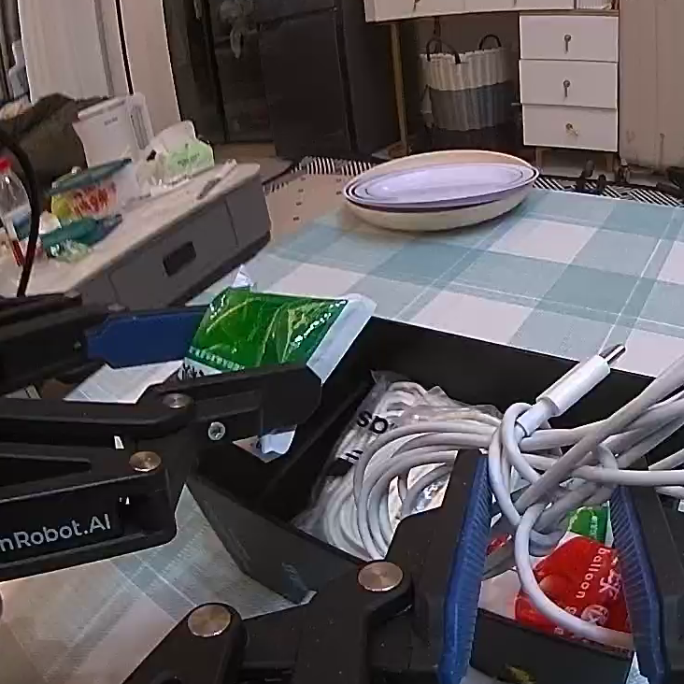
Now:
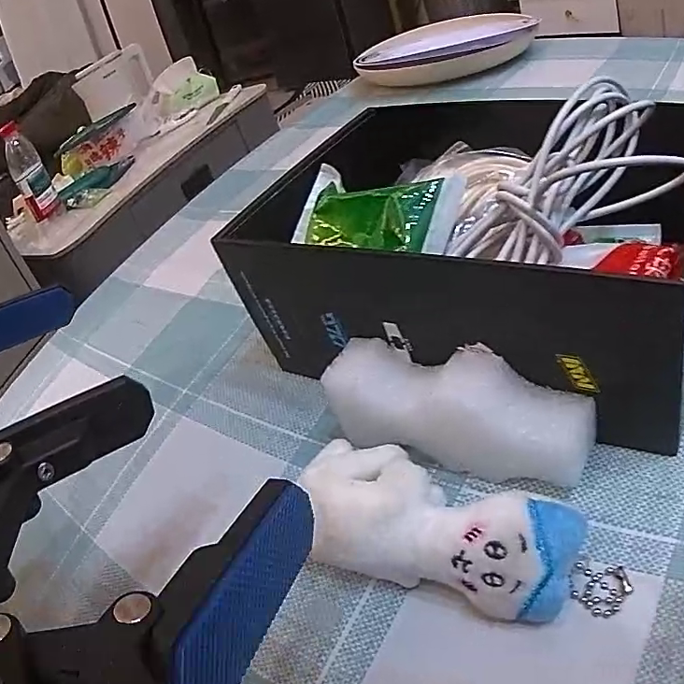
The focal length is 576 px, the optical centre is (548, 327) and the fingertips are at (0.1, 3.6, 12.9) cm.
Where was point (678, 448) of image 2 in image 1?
out of view
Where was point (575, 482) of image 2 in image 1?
out of view
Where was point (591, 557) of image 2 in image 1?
out of view
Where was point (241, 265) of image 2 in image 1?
[206, 497]
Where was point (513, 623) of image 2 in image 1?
out of view
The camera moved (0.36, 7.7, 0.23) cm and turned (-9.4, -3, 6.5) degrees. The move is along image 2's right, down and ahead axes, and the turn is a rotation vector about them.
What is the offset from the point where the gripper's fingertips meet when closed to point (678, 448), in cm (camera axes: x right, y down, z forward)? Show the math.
In image 1: out of view, so can't triangulate
Estimated depth ~ 20.7 cm
Right of the camera ~ 4.9 cm
Down from the camera ~ 4.5 cm
Offset = (right, down, depth) - fingertips = (4.9, 4.5, 20.7) - (0.1, 3.6, 12.9) = (4.8, 0.9, 7.8) cm
Would closing now pinch that exact spot? no
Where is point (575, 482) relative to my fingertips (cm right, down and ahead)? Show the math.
In image 1: out of view, so can't triangulate
Estimated depth ~ 19.4 cm
Right of the camera ~ 0.9 cm
Down from the camera ~ 5.4 cm
Offset = (right, down, depth) - fingertips = (0.9, 5.4, 19.4) - (0.1, 3.6, 12.9) = (0.8, 1.8, 6.5) cm
Would closing now pinch that exact spot? no
